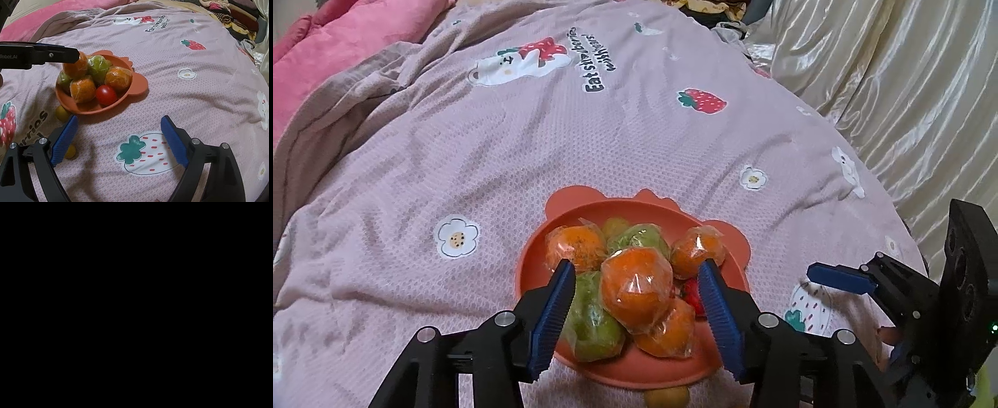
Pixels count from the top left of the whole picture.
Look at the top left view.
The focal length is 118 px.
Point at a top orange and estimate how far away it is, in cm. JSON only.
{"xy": [76, 66], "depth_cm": 15.6}
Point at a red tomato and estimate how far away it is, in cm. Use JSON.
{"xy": [106, 94], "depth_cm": 16.2}
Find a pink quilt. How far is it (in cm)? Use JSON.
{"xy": [82, 2], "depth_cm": 48.6}
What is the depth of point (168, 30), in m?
0.327
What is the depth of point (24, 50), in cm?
7.9
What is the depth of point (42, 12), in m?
0.406
